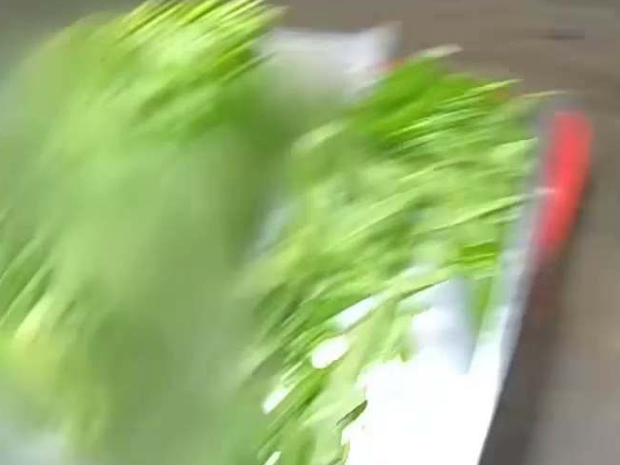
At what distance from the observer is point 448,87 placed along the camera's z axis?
0.80 meters

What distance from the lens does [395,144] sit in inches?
28.84

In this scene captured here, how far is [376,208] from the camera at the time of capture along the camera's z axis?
717 millimetres

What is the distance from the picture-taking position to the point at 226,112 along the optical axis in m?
0.61
